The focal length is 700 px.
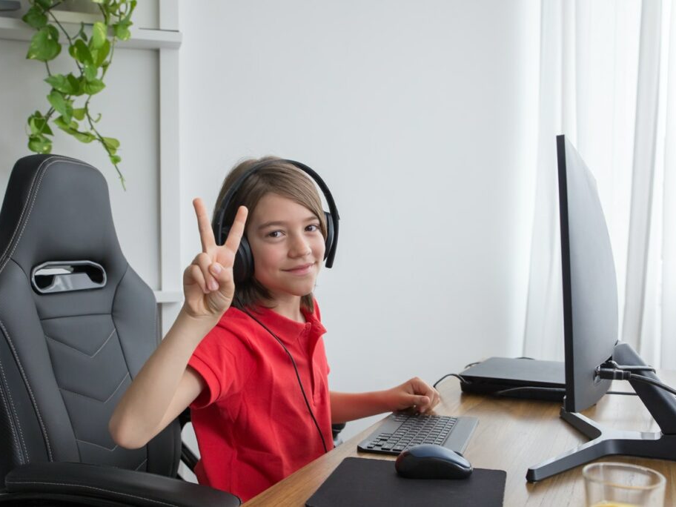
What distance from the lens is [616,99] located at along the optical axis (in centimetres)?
240

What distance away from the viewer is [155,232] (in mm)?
2150

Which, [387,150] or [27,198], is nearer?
[27,198]

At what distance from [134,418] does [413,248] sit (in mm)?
1735

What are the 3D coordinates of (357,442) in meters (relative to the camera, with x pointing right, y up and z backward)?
(0.03, -0.28, -1.06)

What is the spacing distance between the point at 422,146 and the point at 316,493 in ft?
6.09

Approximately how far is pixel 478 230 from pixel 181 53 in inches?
47.5

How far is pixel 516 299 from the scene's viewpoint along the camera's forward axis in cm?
261

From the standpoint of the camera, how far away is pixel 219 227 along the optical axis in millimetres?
1109

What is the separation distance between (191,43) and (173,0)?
15 centimetres

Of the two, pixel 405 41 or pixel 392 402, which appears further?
pixel 405 41

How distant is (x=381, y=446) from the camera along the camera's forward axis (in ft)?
3.32

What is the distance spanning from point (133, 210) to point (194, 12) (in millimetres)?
663

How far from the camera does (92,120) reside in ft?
6.69

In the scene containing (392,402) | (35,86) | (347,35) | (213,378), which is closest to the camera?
(213,378)

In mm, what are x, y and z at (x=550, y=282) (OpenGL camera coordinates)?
(756, -102, -2500)

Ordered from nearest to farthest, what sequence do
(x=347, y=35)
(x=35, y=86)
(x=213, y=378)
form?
(x=213, y=378), (x=35, y=86), (x=347, y=35)

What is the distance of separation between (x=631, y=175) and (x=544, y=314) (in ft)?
1.85

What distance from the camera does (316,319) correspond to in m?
1.32

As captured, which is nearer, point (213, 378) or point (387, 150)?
point (213, 378)

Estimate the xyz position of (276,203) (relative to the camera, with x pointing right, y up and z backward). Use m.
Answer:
(-0.11, 0.09, -1.20)

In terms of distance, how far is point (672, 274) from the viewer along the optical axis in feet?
7.62

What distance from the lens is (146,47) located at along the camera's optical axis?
209 cm
